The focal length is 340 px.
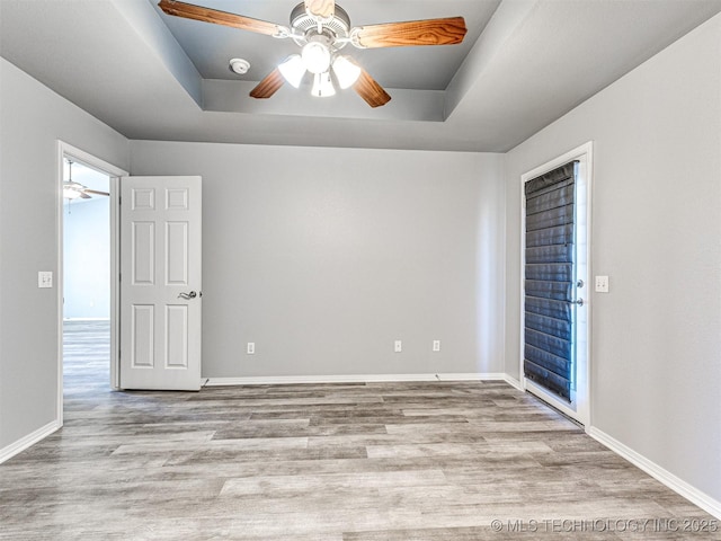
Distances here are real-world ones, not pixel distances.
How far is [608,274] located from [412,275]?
182 centimetres

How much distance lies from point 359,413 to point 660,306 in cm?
223

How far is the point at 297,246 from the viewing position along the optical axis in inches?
147

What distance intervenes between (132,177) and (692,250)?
4406mm

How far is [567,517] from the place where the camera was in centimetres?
172

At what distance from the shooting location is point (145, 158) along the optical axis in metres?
3.62

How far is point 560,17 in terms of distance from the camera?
1.74 metres

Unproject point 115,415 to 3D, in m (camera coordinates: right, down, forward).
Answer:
(-2.05, 1.21, 2.89)

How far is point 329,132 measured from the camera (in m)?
3.31

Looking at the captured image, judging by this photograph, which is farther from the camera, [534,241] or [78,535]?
[534,241]

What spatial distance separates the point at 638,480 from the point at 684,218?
153cm

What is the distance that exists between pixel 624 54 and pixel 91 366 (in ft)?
19.3

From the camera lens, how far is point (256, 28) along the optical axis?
1.64 metres

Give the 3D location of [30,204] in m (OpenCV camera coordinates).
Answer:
(-2.31, -0.46, 2.42)

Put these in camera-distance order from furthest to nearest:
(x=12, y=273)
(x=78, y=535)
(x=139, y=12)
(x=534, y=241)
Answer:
(x=534, y=241) → (x=12, y=273) → (x=139, y=12) → (x=78, y=535)

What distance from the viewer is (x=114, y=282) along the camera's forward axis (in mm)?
3432

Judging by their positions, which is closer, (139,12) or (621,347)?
(139,12)

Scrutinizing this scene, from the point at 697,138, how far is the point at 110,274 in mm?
4647

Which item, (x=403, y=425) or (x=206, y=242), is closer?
(x=403, y=425)

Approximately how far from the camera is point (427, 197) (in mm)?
3824

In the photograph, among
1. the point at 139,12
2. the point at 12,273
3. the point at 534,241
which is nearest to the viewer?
the point at 139,12

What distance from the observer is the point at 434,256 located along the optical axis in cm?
383

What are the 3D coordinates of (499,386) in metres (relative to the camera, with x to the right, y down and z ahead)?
(1.46, 1.21, 3.63)
